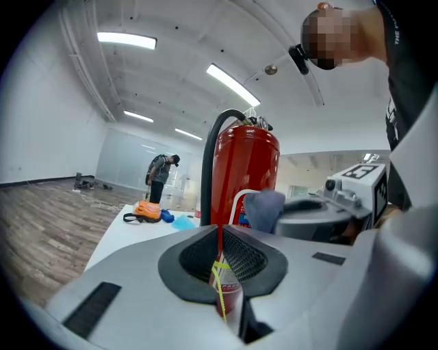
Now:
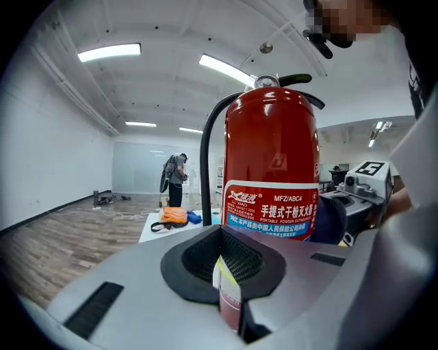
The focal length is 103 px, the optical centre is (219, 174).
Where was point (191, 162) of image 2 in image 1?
[179, 164]
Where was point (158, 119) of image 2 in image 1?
[156, 116]
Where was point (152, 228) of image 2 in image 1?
[125, 218]
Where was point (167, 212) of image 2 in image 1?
[141, 206]
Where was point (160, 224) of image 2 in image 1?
[133, 216]
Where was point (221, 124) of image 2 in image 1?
hidden
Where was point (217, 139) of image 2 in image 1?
hidden
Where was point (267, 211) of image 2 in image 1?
moved
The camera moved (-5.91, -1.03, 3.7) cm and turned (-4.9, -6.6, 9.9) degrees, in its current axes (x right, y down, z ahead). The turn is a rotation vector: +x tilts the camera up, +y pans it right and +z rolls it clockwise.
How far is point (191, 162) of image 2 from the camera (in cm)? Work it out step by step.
In image 1: (179, 164)
Lens distortion: small
With the camera's turn undone = (179, 164) rotated by (4.9, 6.6, -9.9) degrees = (190, 161)
Parallax in x = 190 - 191 = -1 px, too small to triangulate
Depth ≈ 401.3 cm
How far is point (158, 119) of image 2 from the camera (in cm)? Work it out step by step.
In image 1: (156, 116)
Lens distortion: too large to triangulate
Depth ≈ 346.9 cm
